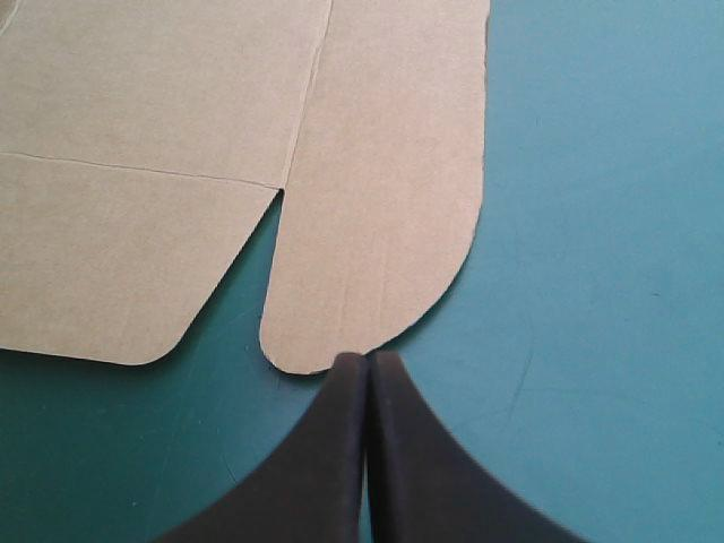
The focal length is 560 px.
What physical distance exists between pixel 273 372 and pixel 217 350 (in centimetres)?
2.7

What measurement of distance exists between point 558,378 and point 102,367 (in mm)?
195

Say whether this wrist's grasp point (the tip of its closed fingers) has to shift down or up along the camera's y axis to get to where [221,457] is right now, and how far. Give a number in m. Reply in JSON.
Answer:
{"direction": "down", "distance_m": 0.053}

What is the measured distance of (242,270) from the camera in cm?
26.4

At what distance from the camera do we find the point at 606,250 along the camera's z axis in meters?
0.261

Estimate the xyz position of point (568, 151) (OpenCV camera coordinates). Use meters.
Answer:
(0.107, -0.048, 0.289)

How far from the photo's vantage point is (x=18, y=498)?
0.223 meters

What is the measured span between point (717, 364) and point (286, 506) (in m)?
0.231

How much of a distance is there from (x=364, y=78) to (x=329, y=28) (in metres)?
0.047

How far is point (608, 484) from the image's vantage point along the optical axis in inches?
8.48

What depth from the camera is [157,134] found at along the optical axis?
304 millimetres

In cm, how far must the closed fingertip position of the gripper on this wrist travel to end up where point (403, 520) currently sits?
5.9

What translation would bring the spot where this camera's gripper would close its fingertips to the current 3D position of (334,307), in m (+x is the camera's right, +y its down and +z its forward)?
(-0.013, -0.004, 0.131)

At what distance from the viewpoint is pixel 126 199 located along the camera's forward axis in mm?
285

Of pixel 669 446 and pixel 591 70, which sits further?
pixel 591 70

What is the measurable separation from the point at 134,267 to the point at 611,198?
233 millimetres

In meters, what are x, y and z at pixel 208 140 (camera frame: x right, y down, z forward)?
(-0.081, -0.056, 0.300)

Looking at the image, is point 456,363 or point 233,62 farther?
point 233,62

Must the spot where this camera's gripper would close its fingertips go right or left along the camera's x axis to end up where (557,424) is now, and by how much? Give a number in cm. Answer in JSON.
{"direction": "right", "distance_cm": 7.8}

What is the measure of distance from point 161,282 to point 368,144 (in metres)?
0.126

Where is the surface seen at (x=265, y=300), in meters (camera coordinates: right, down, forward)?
(-0.044, 0.025, 0.257)

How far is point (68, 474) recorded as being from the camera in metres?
0.226

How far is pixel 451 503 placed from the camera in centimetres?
6.7

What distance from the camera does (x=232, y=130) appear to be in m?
0.303

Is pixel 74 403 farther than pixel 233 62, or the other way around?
pixel 233 62
